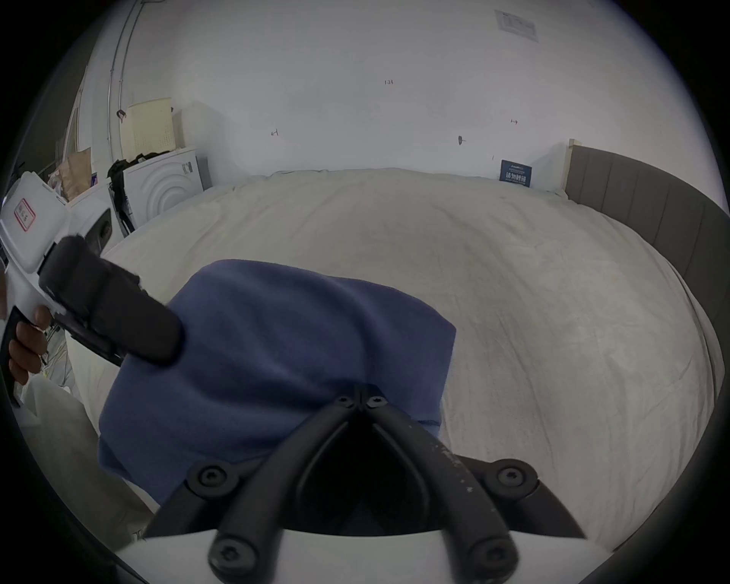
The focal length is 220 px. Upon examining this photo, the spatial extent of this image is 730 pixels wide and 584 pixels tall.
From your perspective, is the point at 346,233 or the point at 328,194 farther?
the point at 328,194

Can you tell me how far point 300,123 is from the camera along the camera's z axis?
2.896ft

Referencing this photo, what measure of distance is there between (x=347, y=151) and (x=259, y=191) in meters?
0.588

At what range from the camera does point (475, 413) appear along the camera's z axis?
10.2 centimetres

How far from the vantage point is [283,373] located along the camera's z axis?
0.349 feet

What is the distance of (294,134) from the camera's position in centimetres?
92.6

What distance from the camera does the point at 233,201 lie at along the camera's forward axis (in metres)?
0.518

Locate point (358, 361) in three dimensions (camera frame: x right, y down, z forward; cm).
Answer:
(-0.4, 3.8, 11.3)

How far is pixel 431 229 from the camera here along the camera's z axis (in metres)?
0.289

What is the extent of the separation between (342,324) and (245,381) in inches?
2.54

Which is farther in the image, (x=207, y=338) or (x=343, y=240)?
(x=343, y=240)

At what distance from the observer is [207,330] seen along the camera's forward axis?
11.3cm

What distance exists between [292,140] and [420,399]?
129.9 cm

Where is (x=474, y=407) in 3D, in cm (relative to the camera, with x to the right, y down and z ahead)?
(6.5, 6.8, 10.5)

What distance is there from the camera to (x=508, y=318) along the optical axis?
15.7 cm

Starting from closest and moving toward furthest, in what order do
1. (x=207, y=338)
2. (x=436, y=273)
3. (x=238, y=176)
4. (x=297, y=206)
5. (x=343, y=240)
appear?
(x=207, y=338), (x=436, y=273), (x=343, y=240), (x=297, y=206), (x=238, y=176)

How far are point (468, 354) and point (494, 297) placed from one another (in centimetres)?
7.5

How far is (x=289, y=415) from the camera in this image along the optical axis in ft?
0.316

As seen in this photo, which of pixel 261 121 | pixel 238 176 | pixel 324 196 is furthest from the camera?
pixel 238 176

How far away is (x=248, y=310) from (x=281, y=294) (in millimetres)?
24

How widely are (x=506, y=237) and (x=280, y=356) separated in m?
0.324

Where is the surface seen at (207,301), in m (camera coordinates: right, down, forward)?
(-0.108, 0.006, 0.122)

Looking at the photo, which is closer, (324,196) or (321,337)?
(321,337)
